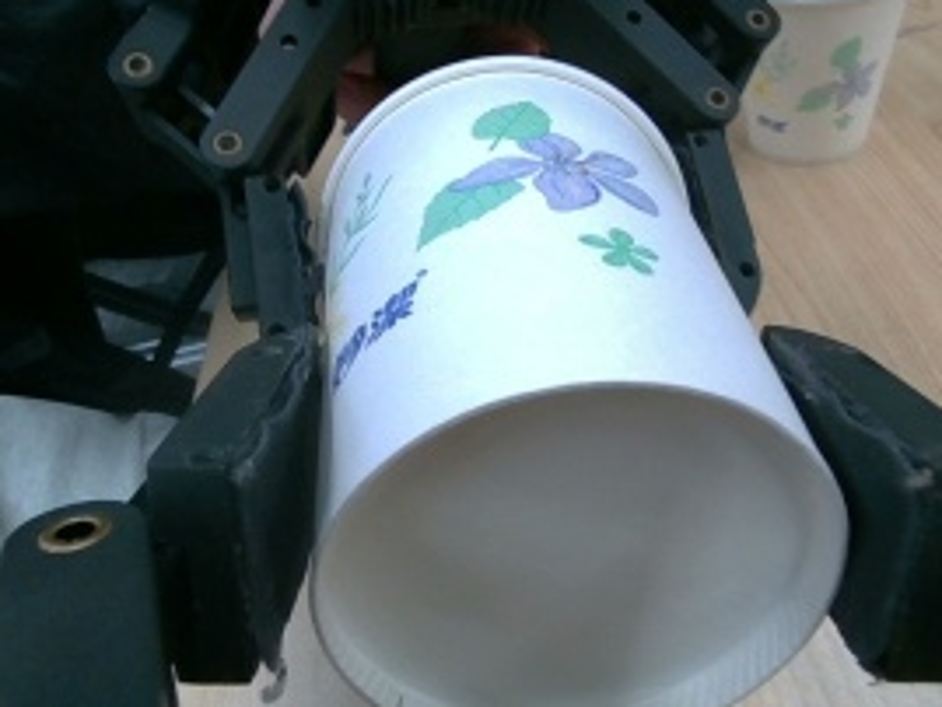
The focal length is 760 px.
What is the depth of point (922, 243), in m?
0.296
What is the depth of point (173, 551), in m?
0.070
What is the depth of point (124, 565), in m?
0.063
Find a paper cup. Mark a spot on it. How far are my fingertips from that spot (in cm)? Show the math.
Where the fingertips would meet: pixel (538, 387), depth ≈ 11.2 cm
Paper cup: pixel (579, 551), depth ≈ 7.9 cm
Forward = object depth - fingertip depth = 7.9 - 11.2 = -3.3 cm
Right of the fingertips ≈ 0.2 cm
Down from the fingertips ≈ 1.5 cm
Distance = √(forward² + right² + down²) = √((-3.3)² + 0.2² + 1.5²) = 3.6 cm
